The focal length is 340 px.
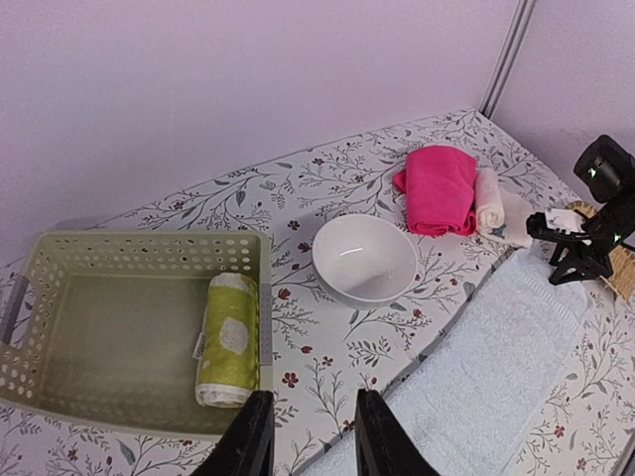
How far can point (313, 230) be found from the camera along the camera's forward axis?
0.47 metres

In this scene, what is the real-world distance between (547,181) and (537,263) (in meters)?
0.26

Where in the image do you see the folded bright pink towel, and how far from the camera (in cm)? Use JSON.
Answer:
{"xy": [440, 188], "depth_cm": 47.8}

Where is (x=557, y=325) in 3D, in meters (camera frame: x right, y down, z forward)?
(0.353, 0.134, 0.393)

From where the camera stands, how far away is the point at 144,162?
1.370 ft

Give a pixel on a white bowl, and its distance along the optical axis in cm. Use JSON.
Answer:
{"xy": [364, 259], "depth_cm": 41.3}

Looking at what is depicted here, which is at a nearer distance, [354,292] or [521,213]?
[354,292]

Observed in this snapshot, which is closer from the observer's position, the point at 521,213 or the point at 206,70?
the point at 206,70

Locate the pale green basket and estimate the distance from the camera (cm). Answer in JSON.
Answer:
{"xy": [61, 397], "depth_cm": 27.7}

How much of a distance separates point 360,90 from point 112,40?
39.7 cm

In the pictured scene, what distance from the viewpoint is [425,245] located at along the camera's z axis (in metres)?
0.47

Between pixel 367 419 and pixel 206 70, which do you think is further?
pixel 206 70

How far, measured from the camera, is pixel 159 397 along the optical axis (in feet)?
0.99

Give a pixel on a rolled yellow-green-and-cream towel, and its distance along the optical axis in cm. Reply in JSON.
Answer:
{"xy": [227, 339], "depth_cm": 30.4}

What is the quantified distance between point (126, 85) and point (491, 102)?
32.45 inches

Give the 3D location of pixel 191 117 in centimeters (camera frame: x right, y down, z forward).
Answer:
(-16.4, -15.5, 41.5)

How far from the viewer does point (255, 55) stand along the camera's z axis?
0.40 metres

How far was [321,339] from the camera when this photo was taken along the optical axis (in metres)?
0.37

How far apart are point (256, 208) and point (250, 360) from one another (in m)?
0.24

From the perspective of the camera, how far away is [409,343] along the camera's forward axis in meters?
0.37

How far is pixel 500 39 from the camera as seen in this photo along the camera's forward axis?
621 mm
